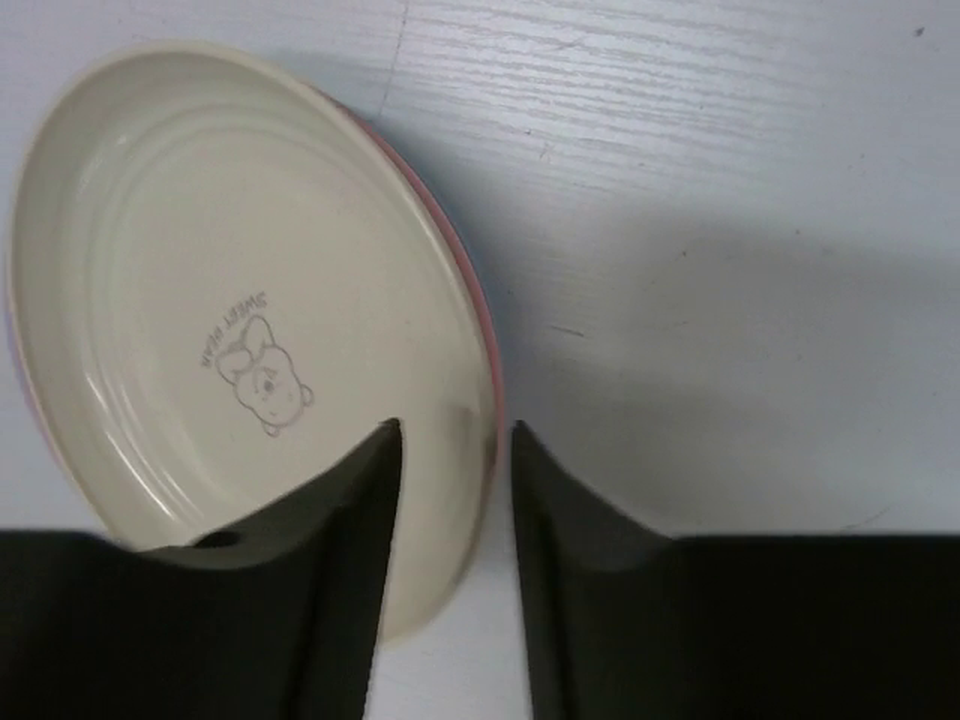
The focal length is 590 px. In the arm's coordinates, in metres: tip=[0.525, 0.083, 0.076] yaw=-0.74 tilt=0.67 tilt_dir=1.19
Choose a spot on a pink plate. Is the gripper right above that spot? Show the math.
Pink plate: at (477, 308)
Where the gripper would land: (484, 401)
Offset right in the picture ≈ -0.003 m
Offset up in the picture ≈ 0.027 m
Picture right, in the arm's axes = (cos(yaw), sin(yaw)) = (cos(-0.74), sin(-0.74)) = (0.738, -0.674)
Picture up, in the arm's axes = (-sin(yaw), cos(yaw)) = (0.674, 0.738)
Move = offset right * picture right + offset up * picture up = -0.003 * (0.738, -0.674) + 0.027 * (0.674, 0.738) = (0.016, 0.022) m
Target = tip + move = (0.525, 0.083) + (0.016, 0.022) = (0.541, 0.105) m
Length of the move = sqrt(0.016^2 + 0.022^2) = 0.027 m
Lined up (within 0.02 m)? 0.027 >= 0.02, so no
